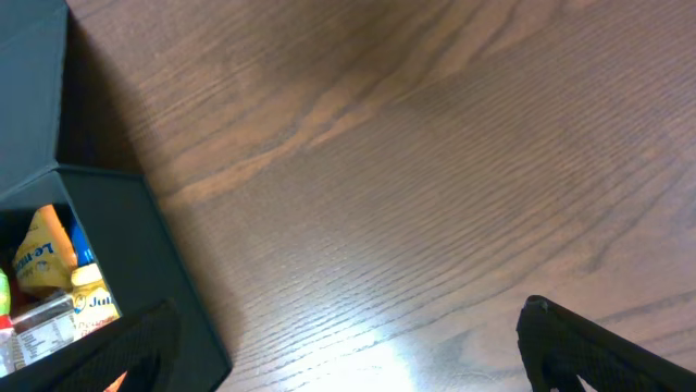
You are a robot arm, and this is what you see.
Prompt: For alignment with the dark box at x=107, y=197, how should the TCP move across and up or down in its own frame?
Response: left by 17.0 centimeters, down by 3.4 centimeters

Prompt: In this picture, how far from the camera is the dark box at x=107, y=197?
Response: 24.8 centimeters

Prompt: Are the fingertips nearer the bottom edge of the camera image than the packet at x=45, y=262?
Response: yes

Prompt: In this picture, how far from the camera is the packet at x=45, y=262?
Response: 25.4 centimeters

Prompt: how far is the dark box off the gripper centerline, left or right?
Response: left by 17.0 centimeters

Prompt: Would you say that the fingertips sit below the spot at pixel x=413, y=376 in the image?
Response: no

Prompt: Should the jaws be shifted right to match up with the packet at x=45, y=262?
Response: no

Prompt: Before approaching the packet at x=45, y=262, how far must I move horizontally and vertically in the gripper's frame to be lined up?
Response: left by 21.9 centimeters, down by 8.0 centimeters

